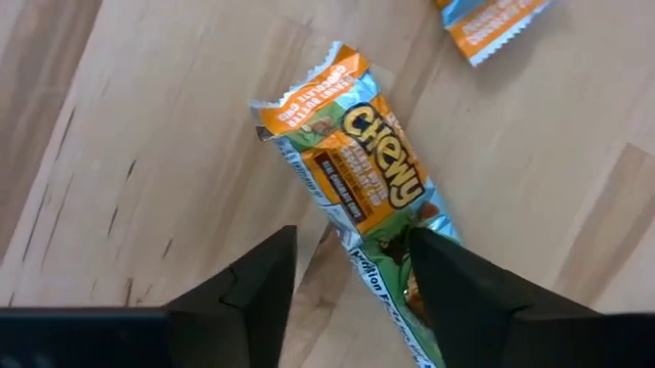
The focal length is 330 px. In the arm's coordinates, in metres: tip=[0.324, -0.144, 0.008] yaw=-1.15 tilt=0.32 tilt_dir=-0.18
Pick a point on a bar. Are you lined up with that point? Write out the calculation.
Bar: at (353, 184)
Spot straight below the gripper: (360, 244)
Offset right in the picture ≈ -0.005 m
Offset up in the picture ≈ 0.021 m
Picture right, in the arm's axes = (cos(yaw), sin(yaw)) = (cos(-1.15), sin(-1.15)) = (0.408, -0.913)
Picture up, in the arm's axes = (-sin(yaw), cos(yaw)) = (0.913, 0.408)
Move = offset right * picture right + offset up * picture up = -0.005 * (0.408, -0.913) + 0.021 * (0.913, 0.408) = (0.017, 0.013) m
Goal = tip + move = (0.324, -0.144) + (0.017, 0.013) = (0.341, -0.131) m
Length of the move = sqrt(0.017^2 + 0.013^2) = 0.021 m
Lined up (within 0.02 m)? 0.021 >= 0.02, so no
